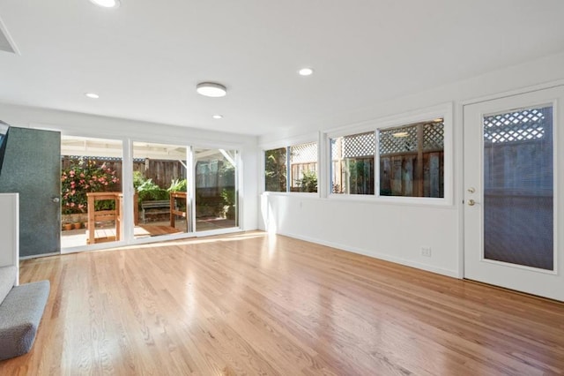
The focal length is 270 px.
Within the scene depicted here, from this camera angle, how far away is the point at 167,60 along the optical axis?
2.58m

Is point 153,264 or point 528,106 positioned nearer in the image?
point 528,106

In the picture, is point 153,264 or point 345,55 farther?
point 153,264

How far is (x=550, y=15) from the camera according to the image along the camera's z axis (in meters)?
1.94

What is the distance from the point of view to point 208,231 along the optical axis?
596cm

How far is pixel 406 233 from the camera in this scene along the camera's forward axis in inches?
146

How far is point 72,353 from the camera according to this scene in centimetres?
183

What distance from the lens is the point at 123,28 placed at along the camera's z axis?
206 cm

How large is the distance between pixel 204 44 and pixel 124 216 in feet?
12.4

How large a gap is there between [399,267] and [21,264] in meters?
5.27

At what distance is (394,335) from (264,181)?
16.1 feet

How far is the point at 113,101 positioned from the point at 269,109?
2.22 m

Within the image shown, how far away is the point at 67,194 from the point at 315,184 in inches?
172

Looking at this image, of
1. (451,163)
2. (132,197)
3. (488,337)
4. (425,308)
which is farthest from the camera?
(132,197)

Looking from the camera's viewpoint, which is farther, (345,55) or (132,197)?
(132,197)

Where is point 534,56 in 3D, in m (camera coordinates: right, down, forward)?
(2.41, -1.25, 2.59)

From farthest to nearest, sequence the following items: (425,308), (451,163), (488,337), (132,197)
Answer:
(132,197) > (451,163) > (425,308) > (488,337)

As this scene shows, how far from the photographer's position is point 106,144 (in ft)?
15.9

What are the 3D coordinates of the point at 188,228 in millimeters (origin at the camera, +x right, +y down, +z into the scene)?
(-1994, 852, 5777)

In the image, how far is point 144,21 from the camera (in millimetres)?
1972

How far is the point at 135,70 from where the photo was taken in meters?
2.79

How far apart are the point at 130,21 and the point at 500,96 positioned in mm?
3526

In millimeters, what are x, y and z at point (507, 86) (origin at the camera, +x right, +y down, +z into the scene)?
(2346, -1061, 2834)
